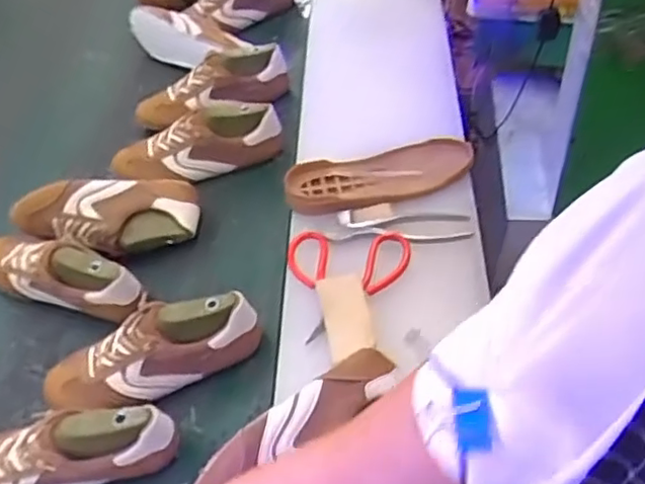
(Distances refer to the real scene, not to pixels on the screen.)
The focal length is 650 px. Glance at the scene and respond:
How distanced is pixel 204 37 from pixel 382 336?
0.74m

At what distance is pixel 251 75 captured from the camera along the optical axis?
1.12m

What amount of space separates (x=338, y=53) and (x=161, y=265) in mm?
956

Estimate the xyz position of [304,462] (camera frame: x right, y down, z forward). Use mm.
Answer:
(-10, 123, 363)

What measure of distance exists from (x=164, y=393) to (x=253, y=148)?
1.356ft

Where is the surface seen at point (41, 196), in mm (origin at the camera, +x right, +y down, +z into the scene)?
(-407, -65, 942)

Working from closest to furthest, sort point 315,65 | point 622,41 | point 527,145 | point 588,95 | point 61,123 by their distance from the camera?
1. point 622,41
2. point 588,95
3. point 527,145
4. point 61,123
5. point 315,65

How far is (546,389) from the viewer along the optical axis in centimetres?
25.2

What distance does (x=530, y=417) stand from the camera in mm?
259

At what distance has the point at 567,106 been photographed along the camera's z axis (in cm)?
95.4

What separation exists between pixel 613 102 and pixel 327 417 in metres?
0.53

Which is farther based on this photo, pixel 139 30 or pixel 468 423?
pixel 139 30

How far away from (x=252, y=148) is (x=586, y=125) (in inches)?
19.12

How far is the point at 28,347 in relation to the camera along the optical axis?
871 mm

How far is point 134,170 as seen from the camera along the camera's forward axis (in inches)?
39.73

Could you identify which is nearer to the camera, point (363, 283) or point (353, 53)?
point (363, 283)

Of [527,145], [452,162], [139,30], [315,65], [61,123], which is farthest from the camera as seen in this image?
[315,65]

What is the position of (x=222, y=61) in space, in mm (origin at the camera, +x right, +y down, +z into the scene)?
(-168, -304, 1096)

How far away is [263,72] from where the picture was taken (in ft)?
3.67

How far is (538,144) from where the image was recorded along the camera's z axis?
104.6 cm

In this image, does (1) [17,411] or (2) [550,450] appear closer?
(2) [550,450]

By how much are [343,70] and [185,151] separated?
87.0cm

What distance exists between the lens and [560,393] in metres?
0.25
